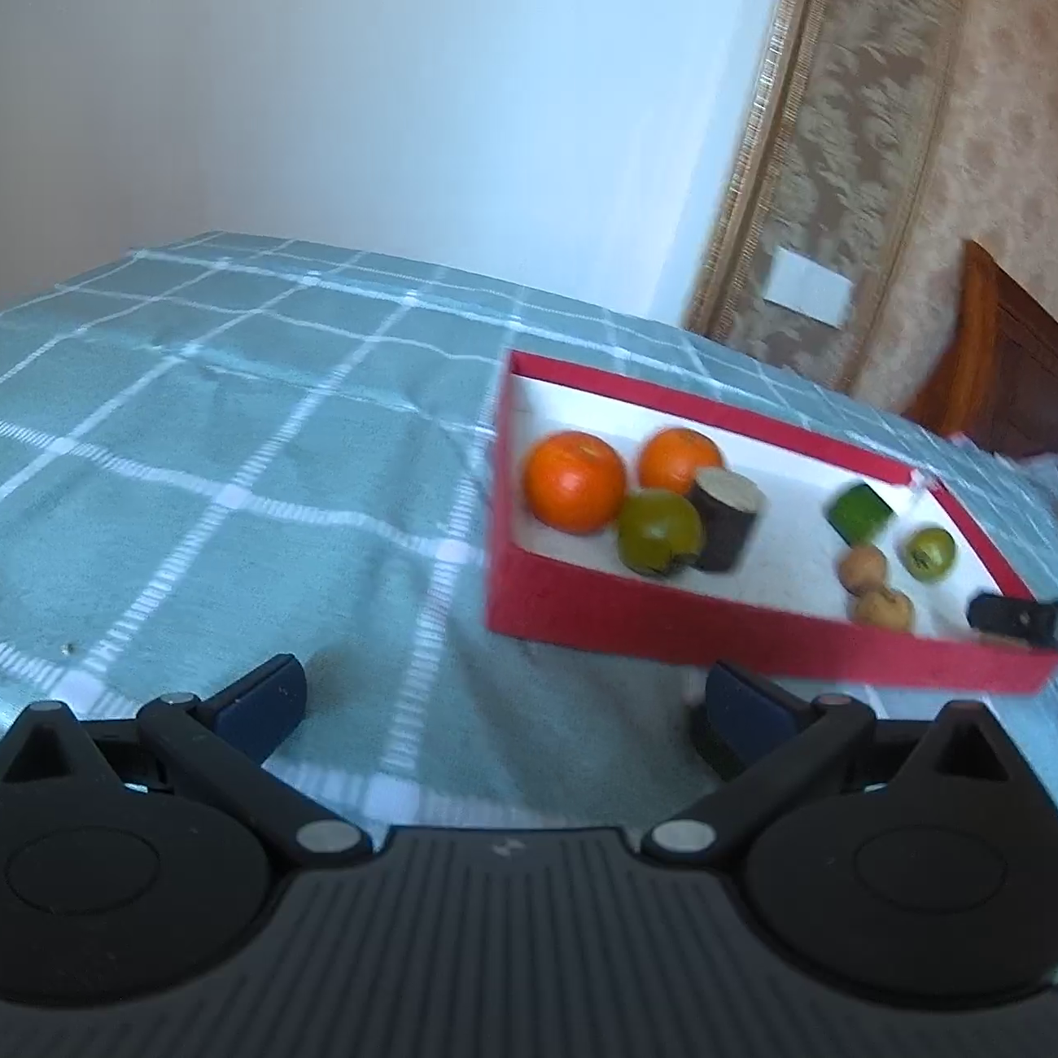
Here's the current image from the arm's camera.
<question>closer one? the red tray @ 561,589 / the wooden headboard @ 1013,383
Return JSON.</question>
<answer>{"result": "red tray"}</answer>
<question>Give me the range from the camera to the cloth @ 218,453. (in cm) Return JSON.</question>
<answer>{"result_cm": 23.7}</answer>
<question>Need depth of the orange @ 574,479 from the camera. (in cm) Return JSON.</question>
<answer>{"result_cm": 23.4}</answer>
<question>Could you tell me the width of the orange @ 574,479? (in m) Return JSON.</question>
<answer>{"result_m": 0.041}</answer>
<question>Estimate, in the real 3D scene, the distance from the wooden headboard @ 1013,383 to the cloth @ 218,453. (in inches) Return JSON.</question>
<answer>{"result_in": 59.3}</answer>
